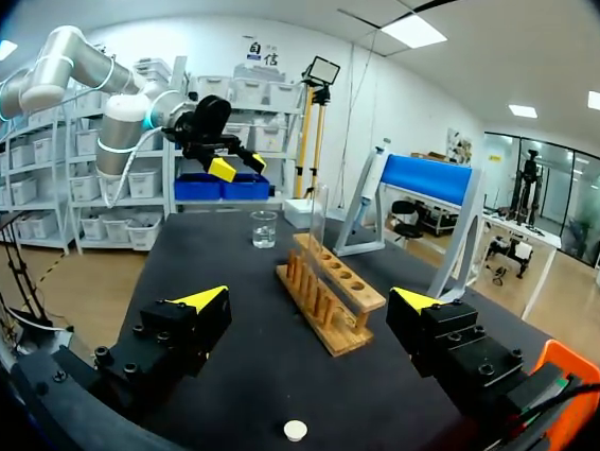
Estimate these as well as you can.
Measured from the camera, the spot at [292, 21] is 6.0 ft away.
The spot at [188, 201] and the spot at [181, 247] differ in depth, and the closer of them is the spot at [181, 247].
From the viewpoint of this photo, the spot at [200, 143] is 1.1 ft away.
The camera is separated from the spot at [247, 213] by 2.7 ft.
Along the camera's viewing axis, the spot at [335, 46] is 7.2 ft out.
